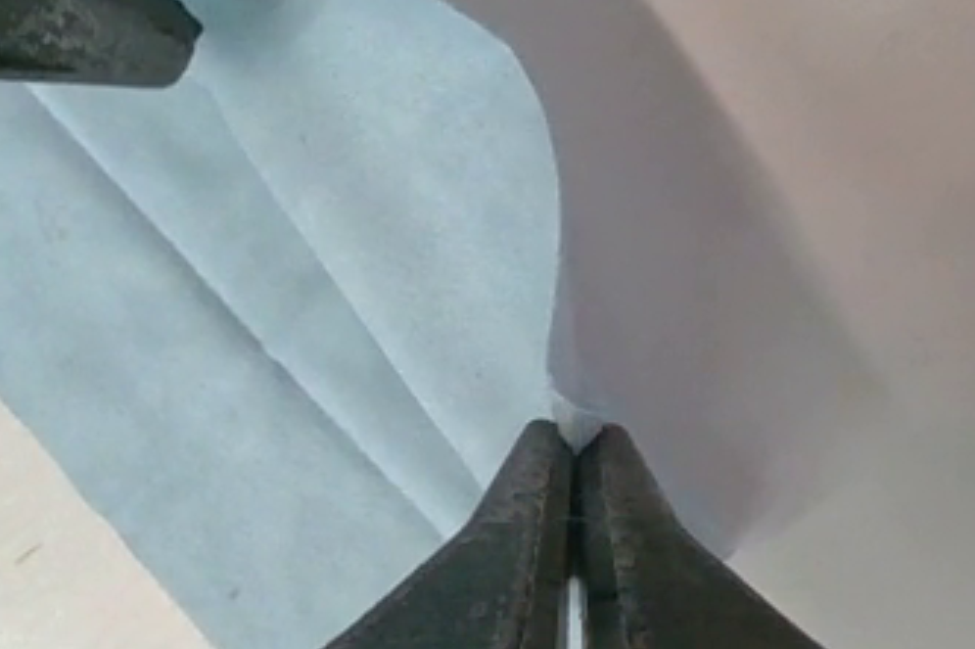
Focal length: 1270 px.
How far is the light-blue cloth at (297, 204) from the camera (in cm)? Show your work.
Physical size: about 9.5 cm
Endpoints: (33, 433), (493, 35)
Size in the image = sqrt((493 - 33)^2 + (433 - 35)^2) = 608 px
Distance from the camera = focal length * physical size / size in the image = 1270 * 9.5 / 608 = 19.8 cm
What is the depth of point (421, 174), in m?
0.182
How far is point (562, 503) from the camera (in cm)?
11.7
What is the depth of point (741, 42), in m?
0.174
